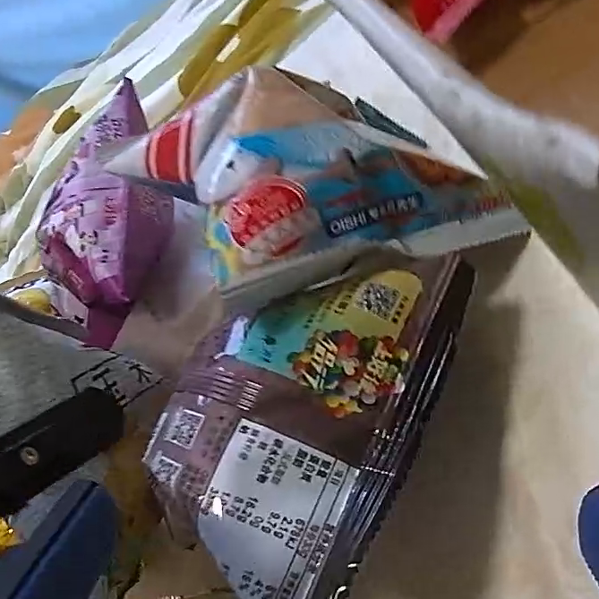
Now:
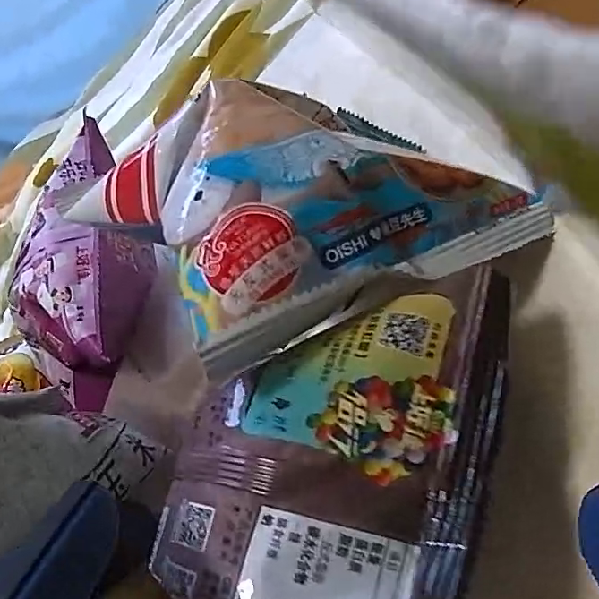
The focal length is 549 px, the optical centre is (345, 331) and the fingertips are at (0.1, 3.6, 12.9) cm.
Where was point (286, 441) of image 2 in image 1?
[268, 370]
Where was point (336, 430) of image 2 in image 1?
[309, 367]
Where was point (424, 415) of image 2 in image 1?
[381, 367]
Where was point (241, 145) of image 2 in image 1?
[270, 127]
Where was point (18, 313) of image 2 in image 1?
[44, 251]
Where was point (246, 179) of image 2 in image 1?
[272, 155]
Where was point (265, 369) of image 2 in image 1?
[263, 312]
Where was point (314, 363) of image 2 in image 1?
[302, 312]
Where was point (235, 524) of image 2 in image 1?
[218, 429]
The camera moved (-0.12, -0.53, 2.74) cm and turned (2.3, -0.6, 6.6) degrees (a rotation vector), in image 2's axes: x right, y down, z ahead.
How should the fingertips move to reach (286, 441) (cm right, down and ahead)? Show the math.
In image 1: (268, 370)
Lens distortion: small
With the camera's turn undone = (268, 370) rotated by (-2.3, 0.6, -6.6) degrees = (280, 400)
Disparity in y = 400 - 441 = -41 px
Pixels from centre = 400 - 331 = 69 px
Depth = (focal length × move down - pixels from centre × move ahead) / disparity = (549 × (-0.53) - 69 × 2.74) / (-41) = (-290.97 - 189.06) / (-41) = -480.03 / (-41) = 11.7 cm
Right of the camera = (x - centre x) × depth / focal length = (286 - 345) × 11.7 / 549 = -1.3 cm
Down from the camera = (y - centre y) × depth / focal length = (441 - 331) × 11.7 / 549 = 2.3 cm
From the fingertips = (right, down, depth) - fingertips = (-1.3, 2.3, 11.7) - (0.1, 3.6, 12.9) = (-1.4, -1.3, -1.2) cm
Would the fingertips close on that exact spot? maybe
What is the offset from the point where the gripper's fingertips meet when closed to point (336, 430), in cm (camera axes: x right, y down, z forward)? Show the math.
In image 1: (309, 367)
Lens distortion: small
With the camera's turn undone = (309, 367) rotated by (-2.3, 0.6, -6.6) degrees = (320, 393)
Disparity in y = 393 - 430 = -37 px
Pixels from centre = 393 - 331 = 62 px
Depth = (focal length × move down - pixels from centre × move ahead) / disparity = (549 × (-0.53) - 62 × 2.74) / (-37) = (-290.97 - 169.88) / (-37) = -460.85 / (-37) = 12.5 cm
Right of the camera = (x - centre x) × depth / focal length = (336 - 345) × 12.5 / 549 = -0.2 cm
Down from the camera = (y - centre y) × depth / focal length = (430 - 331) × 12.5 / 549 = 2.3 cm
From the fingertips = (right, down, depth) - fingertips = (-0.2, 2.3, 12.5) - (0.1, 3.6, 12.9) = (-0.3, -1.3, -0.4) cm
Would the fingertips close on that exact spot? maybe
